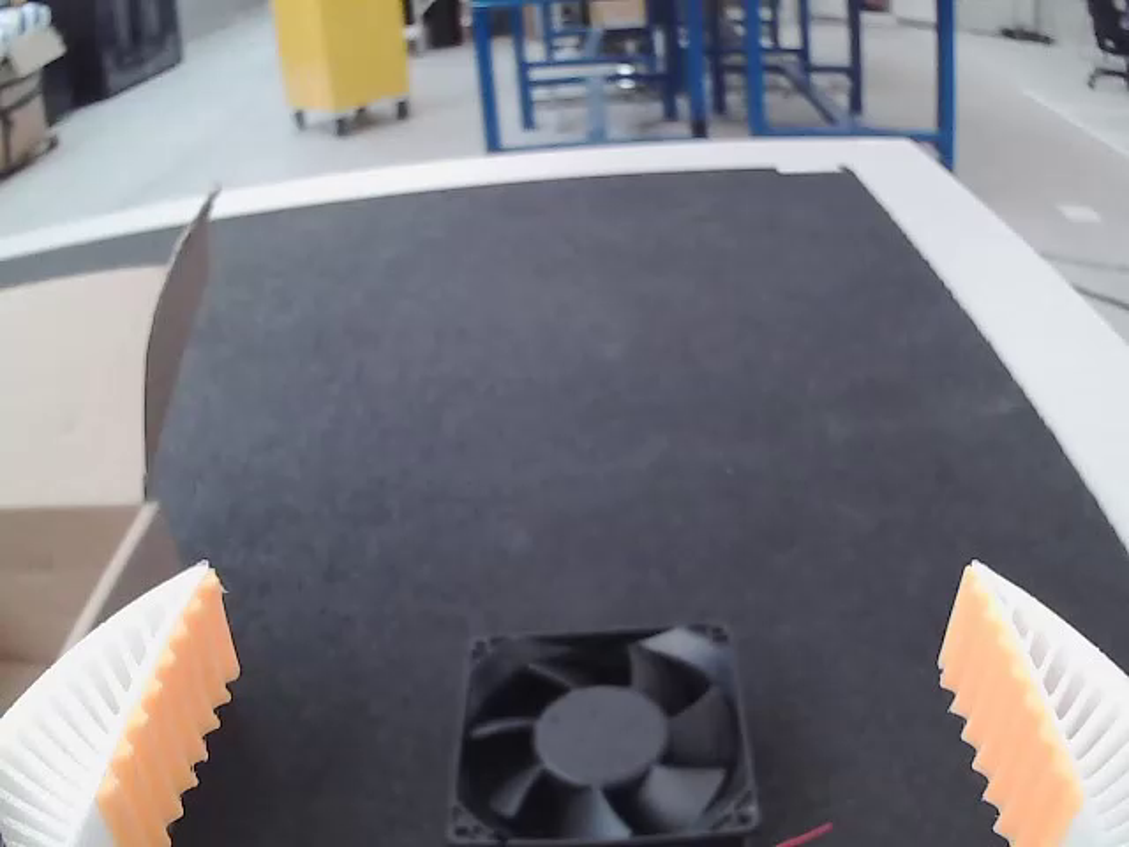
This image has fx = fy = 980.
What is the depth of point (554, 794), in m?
0.285
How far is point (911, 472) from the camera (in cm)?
46.3
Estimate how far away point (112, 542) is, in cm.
33.7
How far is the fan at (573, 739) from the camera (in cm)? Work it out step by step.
Physical size ≈ 9.2 cm
Endpoints: (460, 747), (742, 729)
Size in pixels = sqrt((742 - 460)^2 + (747 - 729)^2) = 283 px
Depth = focal length * physical size / size in pixels = 980 * 9.2 / 283 = 31.9 cm
